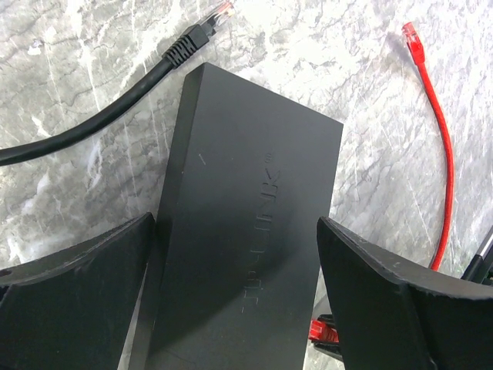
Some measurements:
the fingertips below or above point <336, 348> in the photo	above
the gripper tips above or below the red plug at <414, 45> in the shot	below
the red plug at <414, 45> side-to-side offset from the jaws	0.153 m to the right
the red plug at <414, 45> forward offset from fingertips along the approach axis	0.185 m
